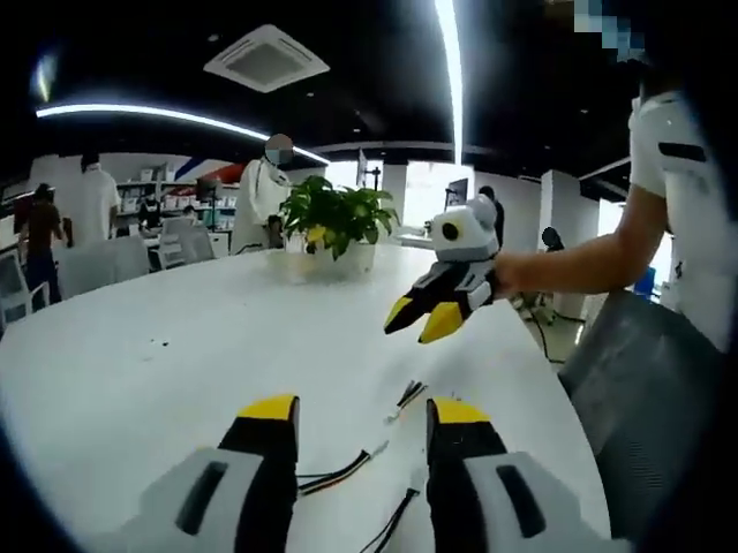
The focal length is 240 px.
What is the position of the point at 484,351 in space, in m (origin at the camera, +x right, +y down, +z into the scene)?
(0.194, 0.108, 0.356)

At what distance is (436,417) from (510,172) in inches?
230.59

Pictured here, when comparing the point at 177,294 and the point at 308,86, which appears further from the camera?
the point at 308,86

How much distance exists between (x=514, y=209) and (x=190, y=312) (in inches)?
219.77

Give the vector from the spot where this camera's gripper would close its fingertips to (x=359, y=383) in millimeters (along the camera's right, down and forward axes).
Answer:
(-6, 65, 149)

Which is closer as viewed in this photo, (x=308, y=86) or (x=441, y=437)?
(x=441, y=437)

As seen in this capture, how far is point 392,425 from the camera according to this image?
0.21 m

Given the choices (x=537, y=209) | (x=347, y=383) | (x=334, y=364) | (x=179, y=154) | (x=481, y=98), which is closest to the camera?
(x=347, y=383)

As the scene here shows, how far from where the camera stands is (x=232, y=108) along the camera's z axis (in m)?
2.54

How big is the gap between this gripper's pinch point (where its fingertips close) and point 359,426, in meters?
0.12

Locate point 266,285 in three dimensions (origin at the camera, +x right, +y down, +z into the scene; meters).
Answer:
(-0.276, -0.003, 0.636)

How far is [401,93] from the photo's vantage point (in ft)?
8.24

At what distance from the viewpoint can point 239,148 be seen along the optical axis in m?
4.04

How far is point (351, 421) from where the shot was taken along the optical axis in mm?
212

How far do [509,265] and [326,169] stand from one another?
227.08 inches

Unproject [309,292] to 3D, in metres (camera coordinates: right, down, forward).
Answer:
(-0.143, 0.015, 0.604)

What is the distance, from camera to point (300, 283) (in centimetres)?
66.8

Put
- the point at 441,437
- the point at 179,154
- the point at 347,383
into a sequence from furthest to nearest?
1. the point at 179,154
2. the point at 347,383
3. the point at 441,437

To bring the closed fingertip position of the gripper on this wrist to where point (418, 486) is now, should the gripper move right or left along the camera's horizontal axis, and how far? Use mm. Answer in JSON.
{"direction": "right", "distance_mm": 42}

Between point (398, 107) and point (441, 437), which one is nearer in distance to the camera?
point (441, 437)

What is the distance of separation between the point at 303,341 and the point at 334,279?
15.47 inches

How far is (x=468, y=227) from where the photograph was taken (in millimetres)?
252

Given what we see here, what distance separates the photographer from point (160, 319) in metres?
0.35

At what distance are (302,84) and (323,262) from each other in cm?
301.7

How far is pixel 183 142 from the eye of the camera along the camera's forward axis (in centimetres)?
314.4

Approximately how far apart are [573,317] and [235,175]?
6.87m

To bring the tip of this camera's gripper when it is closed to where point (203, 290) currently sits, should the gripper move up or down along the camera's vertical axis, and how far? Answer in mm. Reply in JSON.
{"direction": "up", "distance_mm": 38}
